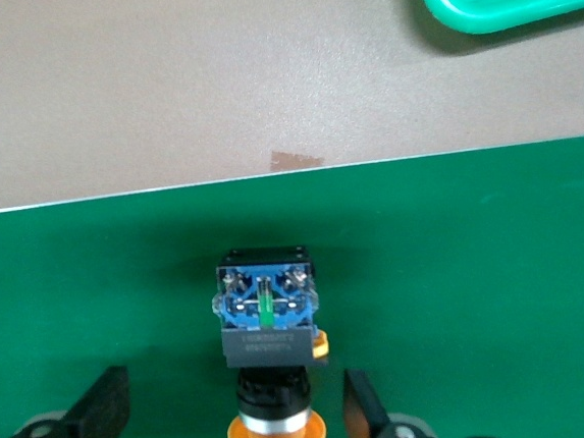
How would the gripper need to translate, in its own coordinates, for its tips to touch the yellow-capped button located at column 268, row 318? Use a full sentence. -> For the jaws to reach the yellow-capped button located at column 268, row 318, they need to travel 12 mm to the right, 37 mm up and 29 mm back.
